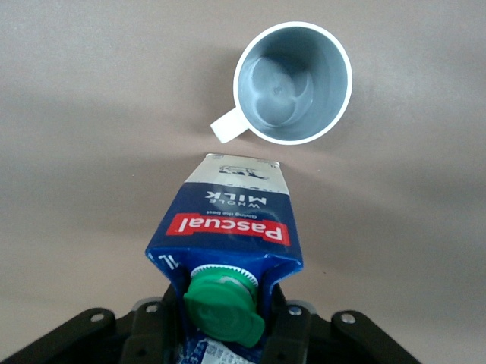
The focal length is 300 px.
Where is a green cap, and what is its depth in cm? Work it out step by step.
Position in the image: (220, 299)
Edge pixels: (189, 286), (264, 323)
Size in the image = √((264 − 189)² + (323 − 286)²) = 84 px
True size ≈ 3.4 cm
Distance = focal length × true size / size in the image = 300 × 3.4 / 84 = 12.1 cm
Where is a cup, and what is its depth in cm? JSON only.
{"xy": [292, 81], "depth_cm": 28.9}
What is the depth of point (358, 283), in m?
0.35
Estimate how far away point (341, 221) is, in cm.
33.2
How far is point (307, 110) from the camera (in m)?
0.29
